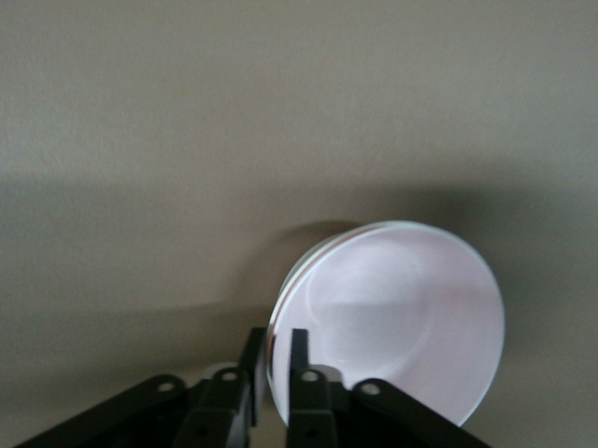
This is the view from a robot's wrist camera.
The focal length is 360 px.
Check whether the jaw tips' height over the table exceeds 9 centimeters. Nope.
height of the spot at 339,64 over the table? ~0.0 centimeters.
